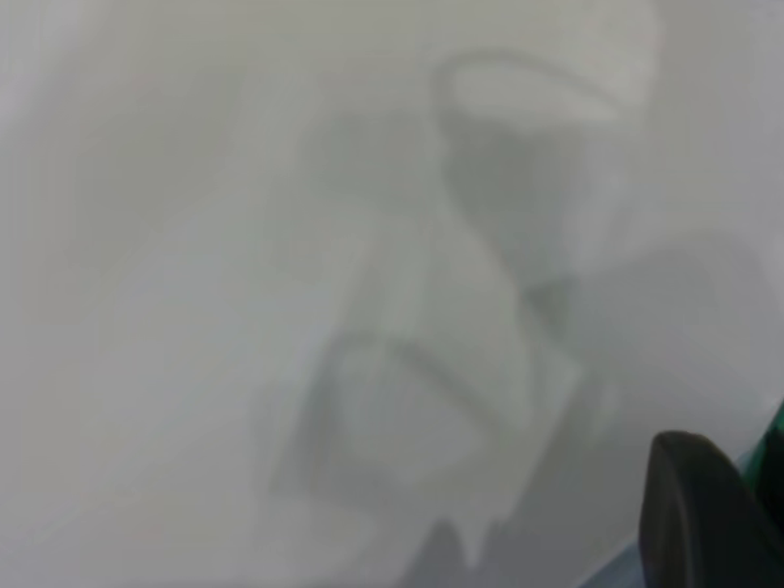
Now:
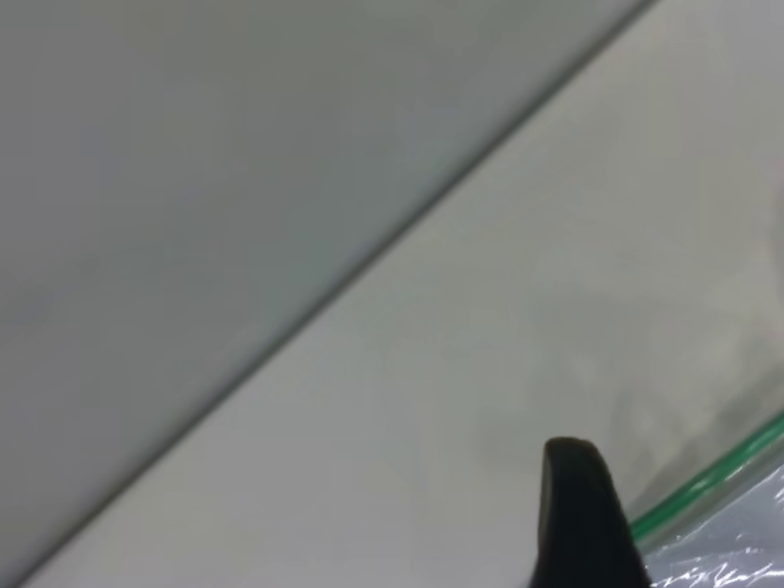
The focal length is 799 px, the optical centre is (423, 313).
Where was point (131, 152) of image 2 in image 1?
out of view
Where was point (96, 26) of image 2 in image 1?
out of view
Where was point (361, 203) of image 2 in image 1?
out of view
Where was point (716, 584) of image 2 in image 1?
out of view
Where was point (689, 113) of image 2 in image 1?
out of view
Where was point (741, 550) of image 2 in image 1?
out of view
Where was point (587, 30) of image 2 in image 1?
out of view
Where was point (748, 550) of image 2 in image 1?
out of view
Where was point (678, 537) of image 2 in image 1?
out of view
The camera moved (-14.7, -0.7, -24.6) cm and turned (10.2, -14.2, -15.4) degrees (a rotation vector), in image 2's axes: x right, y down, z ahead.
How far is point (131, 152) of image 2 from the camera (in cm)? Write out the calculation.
In image 1: out of view, so can't triangulate
Estimated depth ≈ 32.9 cm
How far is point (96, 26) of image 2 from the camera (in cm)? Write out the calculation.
In image 1: out of view, so can't triangulate
Estimated depth ≈ 28.3 cm
